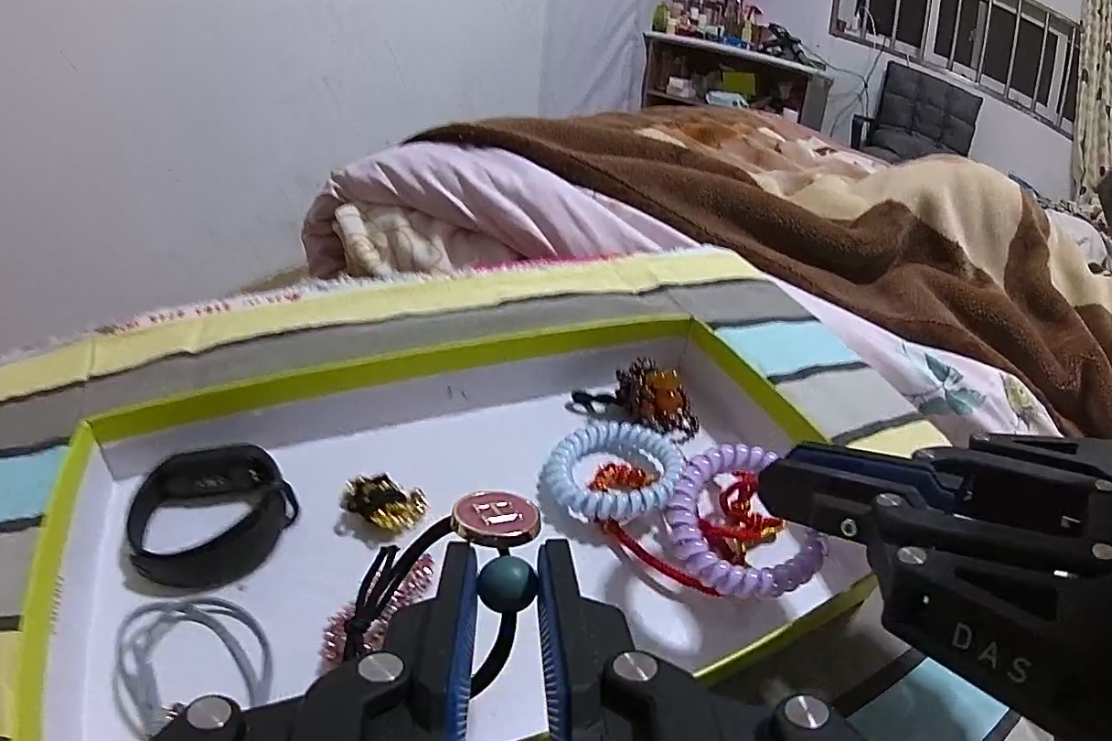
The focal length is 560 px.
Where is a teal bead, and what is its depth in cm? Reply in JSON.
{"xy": [504, 582], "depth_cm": 11.0}
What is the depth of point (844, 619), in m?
0.17
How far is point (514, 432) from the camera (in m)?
0.23
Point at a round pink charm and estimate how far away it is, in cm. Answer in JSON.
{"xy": [494, 520], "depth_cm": 12.3}
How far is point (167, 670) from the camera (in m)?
0.14
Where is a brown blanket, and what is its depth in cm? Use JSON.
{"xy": [935, 247], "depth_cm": 51.5}
